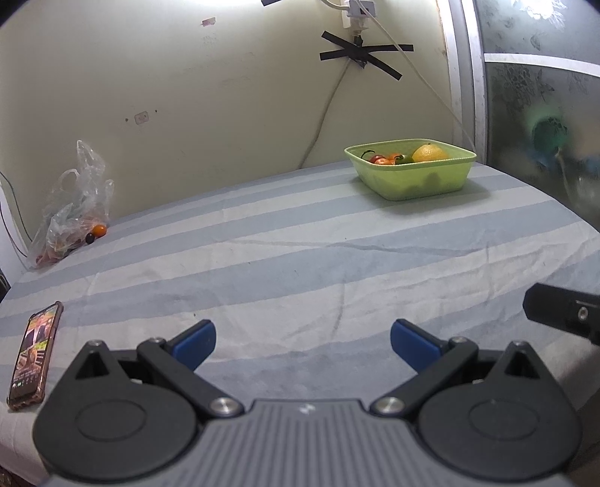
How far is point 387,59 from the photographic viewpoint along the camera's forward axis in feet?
1.699

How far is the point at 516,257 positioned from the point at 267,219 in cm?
31.2

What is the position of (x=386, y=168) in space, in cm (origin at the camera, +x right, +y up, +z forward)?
(9.8, 11.0, 32.3)

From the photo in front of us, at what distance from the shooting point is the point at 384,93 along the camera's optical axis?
0.564 metres

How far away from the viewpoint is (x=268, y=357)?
0.191m

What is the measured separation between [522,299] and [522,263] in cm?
5.0

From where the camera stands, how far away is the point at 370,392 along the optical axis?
158 mm

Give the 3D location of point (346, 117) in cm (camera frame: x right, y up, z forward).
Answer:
(9.1, 32.3, 58.5)

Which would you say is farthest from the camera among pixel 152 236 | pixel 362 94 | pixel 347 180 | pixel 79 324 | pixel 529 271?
pixel 362 94

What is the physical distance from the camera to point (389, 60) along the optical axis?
0.519 m

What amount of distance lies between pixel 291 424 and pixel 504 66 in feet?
2.425

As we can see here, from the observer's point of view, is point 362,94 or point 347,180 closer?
point 347,180

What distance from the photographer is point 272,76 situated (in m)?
0.510

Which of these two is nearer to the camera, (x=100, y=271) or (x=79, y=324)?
(x=79, y=324)

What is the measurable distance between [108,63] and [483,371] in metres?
0.778

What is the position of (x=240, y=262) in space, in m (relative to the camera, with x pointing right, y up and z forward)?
(-0.073, -0.005, 0.299)

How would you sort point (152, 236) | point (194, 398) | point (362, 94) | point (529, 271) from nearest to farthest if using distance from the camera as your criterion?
point (194, 398)
point (529, 271)
point (152, 236)
point (362, 94)

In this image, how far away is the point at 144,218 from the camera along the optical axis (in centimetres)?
53.3

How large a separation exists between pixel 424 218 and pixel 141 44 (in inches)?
26.34

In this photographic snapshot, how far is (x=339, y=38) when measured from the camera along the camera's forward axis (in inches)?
18.75

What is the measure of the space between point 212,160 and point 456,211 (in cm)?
51.4

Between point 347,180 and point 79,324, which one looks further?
point 347,180

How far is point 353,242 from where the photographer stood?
0.967 feet
